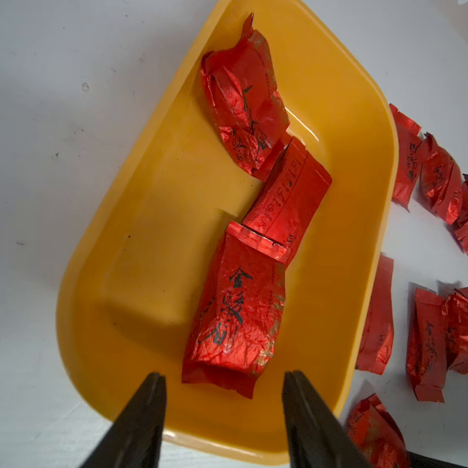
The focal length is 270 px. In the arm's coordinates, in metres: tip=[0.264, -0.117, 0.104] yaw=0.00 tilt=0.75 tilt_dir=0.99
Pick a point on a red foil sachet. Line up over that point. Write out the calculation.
Red foil sachet: at (237, 318)
Spot straight below the gripper: (164, 332)
Offset right in the image ≈ 0.038 m
Offset up in the image ≈ 0.009 m
Image right, in the arm's axes = (cos(yaw), sin(yaw)) = (cos(0.00), sin(0.00)) = (1.000, 0.000)
Image up, in the arm's axes = (-sin(yaw), cos(yaw)) = (0.000, 1.000)
Move = offset right × image right + offset up × image up = 0.038 × (1.000, 0.000) + 0.009 × (0.000, 1.000) = (0.038, 0.009) m
Target = tip + move = (0.264, -0.117) + (0.038, 0.009) = (0.302, -0.108) m
Length of the move = √(0.038² + 0.009²) = 0.039 m
Lined up before moving (within 0.02 m)? 0.039 ≥ 0.02, so no
